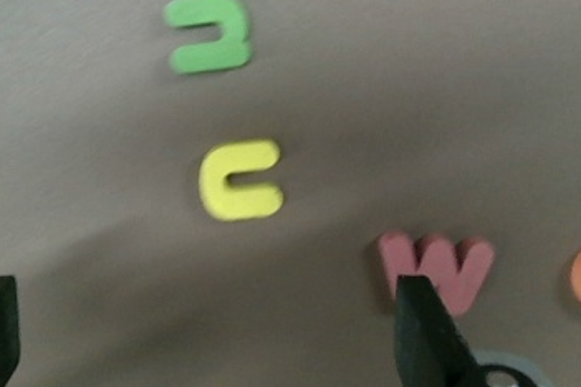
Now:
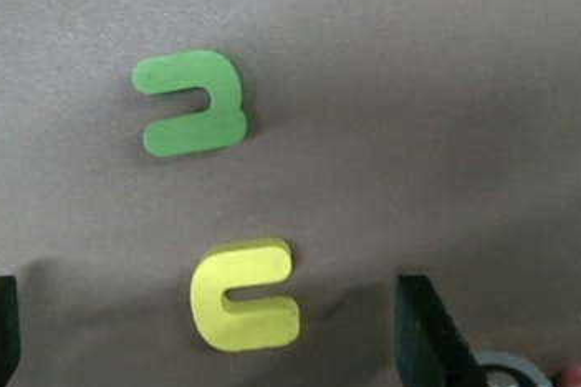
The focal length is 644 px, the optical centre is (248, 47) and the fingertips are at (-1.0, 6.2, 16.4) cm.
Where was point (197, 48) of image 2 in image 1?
out of view
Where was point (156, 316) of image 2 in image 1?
[171, 196]
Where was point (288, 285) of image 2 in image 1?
[275, 172]
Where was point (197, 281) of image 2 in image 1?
[205, 168]
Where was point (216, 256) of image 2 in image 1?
[221, 149]
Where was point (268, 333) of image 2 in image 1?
[257, 207]
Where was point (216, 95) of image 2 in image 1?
[227, 28]
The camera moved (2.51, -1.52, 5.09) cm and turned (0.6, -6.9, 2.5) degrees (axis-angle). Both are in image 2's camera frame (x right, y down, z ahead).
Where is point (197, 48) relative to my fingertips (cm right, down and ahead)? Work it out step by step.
Match in image 1: out of view, so can't triangulate
Estimated depth ≈ 15.6 cm
Right of the camera = (x - centre x) * depth / focal length = (197 - 248) * 15.6 / 644 = -1.2 cm
Down from the camera = (y - centre y) * depth / focal length = (48 - 47) * 15.6 / 644 = 0.0 cm
Offset = (right, down, depth) - fingertips = (-1.2, 0.0, 15.6) - (-1.0, 6.2, 16.4) = (-0.2, -6.2, -0.8) cm
If I closed now, would that point be between the fingertips? no
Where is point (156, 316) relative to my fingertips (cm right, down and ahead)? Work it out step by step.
Match in image 1: (171, 196)
Lens distortion: small
With the camera's turn undone = (171, 196) rotated by (-0.6, 6.9, -2.5) degrees = (255, 204)
Parallax in y = 204 - 316 = -112 px
Pixels from centre = 204 - 47 = 157 px
Depth = (focal length * move down - pixels from centre * move ahead) / parallax = (644 * (-1.52) - 157 * 5.09) / (-112) = (-978.88 - 799.13) / (-112) = -1778.01 / (-112) = 15.9 cm
Right of the camera = (x - centre x) * depth / focal length = (156 - 248) * 15.9 / 644 = -2.3 cm
Down from the camera = (y - centre y) * depth / focal length = (316 - 47) * 15.9 / 644 = 6.6 cm
Offset = (right, down, depth) - fingertips = (-2.3, 6.6, 15.9) - (-1.0, 6.2, 16.4) = (-1.3, 0.4, -0.5) cm
If I closed now, would that point be between the fingertips? yes
